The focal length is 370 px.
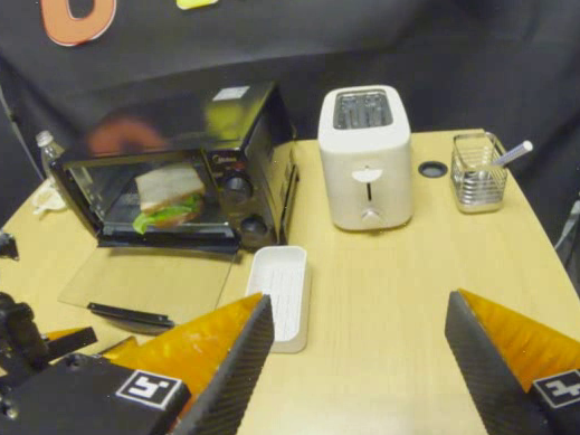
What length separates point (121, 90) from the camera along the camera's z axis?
2.892 ft

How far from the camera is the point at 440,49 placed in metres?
0.65

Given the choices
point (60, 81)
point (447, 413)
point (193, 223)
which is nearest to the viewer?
point (447, 413)

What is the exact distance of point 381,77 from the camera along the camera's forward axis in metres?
0.73

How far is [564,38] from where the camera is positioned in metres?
0.53

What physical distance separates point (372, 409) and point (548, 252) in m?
0.32

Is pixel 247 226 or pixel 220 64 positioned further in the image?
pixel 220 64

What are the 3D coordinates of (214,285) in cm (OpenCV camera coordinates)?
(-11.4, 11.6, 51.6)

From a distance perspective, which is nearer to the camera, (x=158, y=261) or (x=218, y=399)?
(x=218, y=399)

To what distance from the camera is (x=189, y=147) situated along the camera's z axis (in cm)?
43.0

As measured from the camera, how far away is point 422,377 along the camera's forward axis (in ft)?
1.09

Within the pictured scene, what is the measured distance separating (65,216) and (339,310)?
70.8cm

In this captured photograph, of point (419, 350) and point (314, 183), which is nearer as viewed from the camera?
point (419, 350)

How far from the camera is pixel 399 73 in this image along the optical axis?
2.324ft

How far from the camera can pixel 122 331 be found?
470mm

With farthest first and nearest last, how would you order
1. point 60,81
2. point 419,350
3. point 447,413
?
point 60,81 → point 419,350 → point 447,413

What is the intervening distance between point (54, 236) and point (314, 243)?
61.3cm

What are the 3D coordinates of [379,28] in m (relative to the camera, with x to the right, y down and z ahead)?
(0.180, -0.453, 0.647)

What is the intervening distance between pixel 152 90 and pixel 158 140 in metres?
0.52

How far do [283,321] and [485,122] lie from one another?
69.3 centimetres

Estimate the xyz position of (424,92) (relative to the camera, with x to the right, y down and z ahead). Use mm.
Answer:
(301, -318, 725)

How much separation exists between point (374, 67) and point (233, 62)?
338mm

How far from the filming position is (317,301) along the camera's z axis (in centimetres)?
45.4
